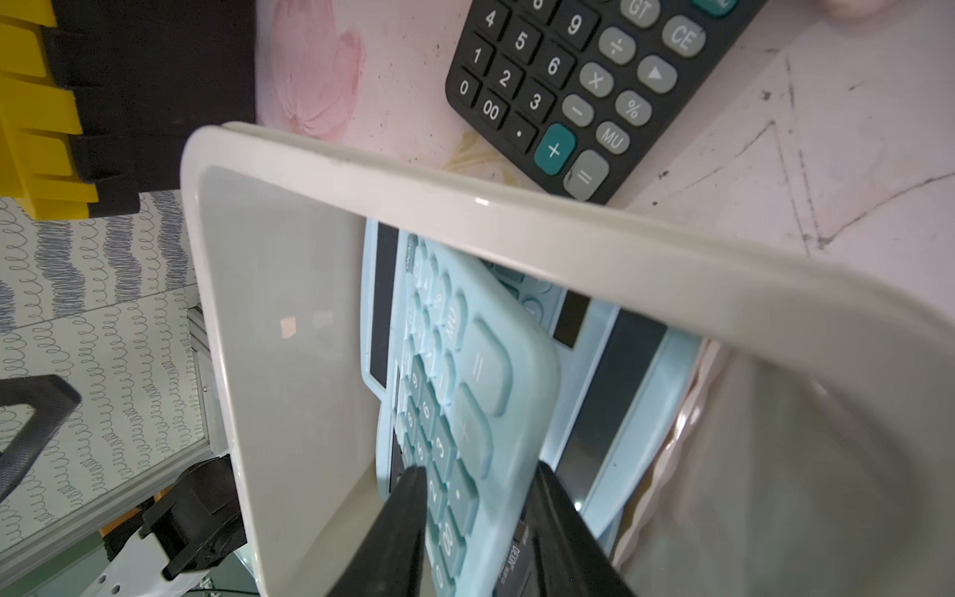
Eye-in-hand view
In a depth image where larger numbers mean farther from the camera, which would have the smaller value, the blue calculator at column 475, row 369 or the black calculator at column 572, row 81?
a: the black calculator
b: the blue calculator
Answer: b
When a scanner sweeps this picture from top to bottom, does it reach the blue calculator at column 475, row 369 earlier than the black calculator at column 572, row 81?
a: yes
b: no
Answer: b
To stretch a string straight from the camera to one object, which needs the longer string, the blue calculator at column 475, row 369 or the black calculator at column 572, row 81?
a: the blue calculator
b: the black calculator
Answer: b
